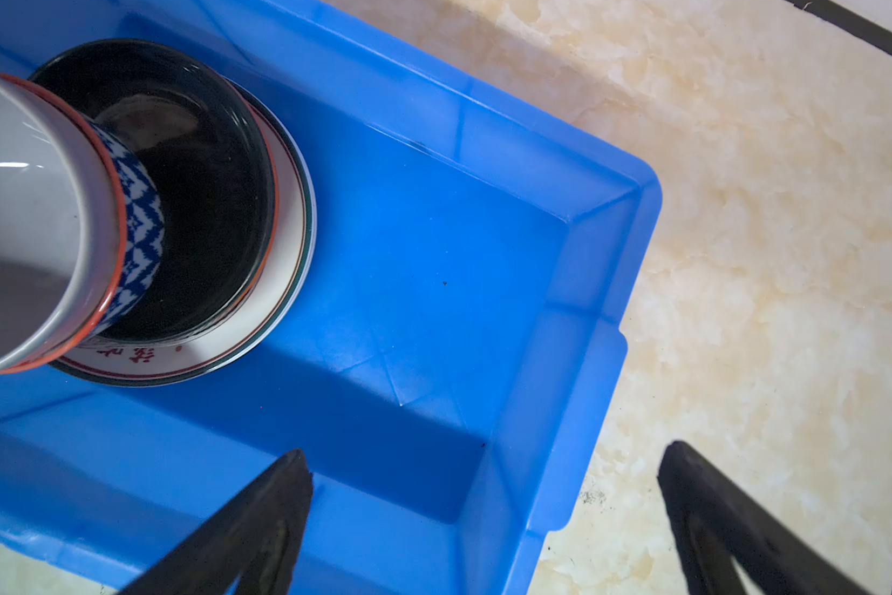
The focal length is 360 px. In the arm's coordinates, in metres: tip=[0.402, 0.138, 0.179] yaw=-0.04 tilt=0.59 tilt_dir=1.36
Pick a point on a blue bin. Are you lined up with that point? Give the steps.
Blue bin: pixel (437, 366)
Going straight down, the gripper lands at: (457, 362)
Error right in the picture ≈ -0.014 m
Error up in the picture ≈ -0.003 m
Picture right, in the arm's axes = (cos(yaw), sin(yaw)) = (cos(-0.04), sin(-0.04)) = (0.999, -0.040)
Picture up, in the arm's axes = (-sin(yaw), cos(yaw)) = (0.040, 0.999)
Move = error right × picture right + error up × picture up = -0.014 × (0.999, -0.040) + (-0.003) × (0.040, 0.999) = (-0.014, -0.002) m
Target = tip + move = (0.402, 0.138) + (-0.014, -0.002) = (0.388, 0.136) m
Length of the move = √((-0.014)² + (-0.002)²) = 0.014 m
Lined up (within 0.02 m)? 0.014 < 0.02, so yes
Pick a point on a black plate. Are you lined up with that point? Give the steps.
Black plate: pixel (174, 112)
Going straight down, the gripper lands at: (457, 362)
Error right in the picture ≈ -0.158 m
Error up in the picture ≈ 0.137 m
Picture right, in the arm's axes = (cos(yaw), sin(yaw)) = (cos(-0.04), sin(-0.04)) = (0.999, -0.040)
Picture up, in the arm's axes = (-sin(yaw), cos(yaw)) = (0.040, 0.999)
Move = error right × picture right + error up × picture up = -0.158 × (0.999, -0.040) + 0.137 × (0.040, 0.999) = (-0.152, 0.143) m
Target = tip + move = (0.402, 0.138) + (-0.152, 0.143) = (0.250, 0.281) m
Length of the move = √((-0.152)² + 0.143²) = 0.209 m
Lined up (within 0.02 m)? 0.209 ≥ 0.02, so no
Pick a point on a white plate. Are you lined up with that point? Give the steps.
White plate: pixel (106, 362)
Going straight down, the gripper lands at: (457, 362)
Error right in the picture ≈ -0.204 m
Error up in the picture ≈ 0.008 m
Picture right, in the arm's axes = (cos(yaw), sin(yaw)) = (cos(-0.04), sin(-0.04)) = (0.999, -0.040)
Picture up, in the arm's axes = (-sin(yaw), cos(yaw)) = (0.040, 0.999)
Move = error right × picture right + error up × picture up = -0.204 × (0.999, -0.040) + 0.008 × (0.040, 0.999) = (-0.203, 0.016) m
Target = tip + move = (0.402, 0.138) + (-0.203, 0.016) = (0.199, 0.154) m
Length of the move = √((-0.203)² + 0.016²) = 0.204 m
Lined up (within 0.02 m)? 0.204 ≥ 0.02, so no
